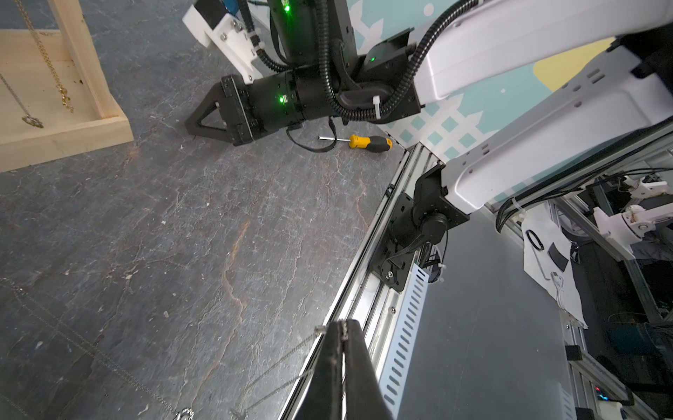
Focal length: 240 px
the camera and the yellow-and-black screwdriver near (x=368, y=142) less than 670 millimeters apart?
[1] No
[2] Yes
2
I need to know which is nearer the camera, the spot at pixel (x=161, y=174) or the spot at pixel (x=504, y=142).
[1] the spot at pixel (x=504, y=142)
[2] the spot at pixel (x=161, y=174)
1
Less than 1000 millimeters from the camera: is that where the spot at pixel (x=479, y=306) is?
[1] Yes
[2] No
1
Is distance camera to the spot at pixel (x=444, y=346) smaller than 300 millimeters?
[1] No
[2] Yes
1
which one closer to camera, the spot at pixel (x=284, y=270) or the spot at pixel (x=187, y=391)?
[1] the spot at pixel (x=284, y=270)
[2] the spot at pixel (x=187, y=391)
2
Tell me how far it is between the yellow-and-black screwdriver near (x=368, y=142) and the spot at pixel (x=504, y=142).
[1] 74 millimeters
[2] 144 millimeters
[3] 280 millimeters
3
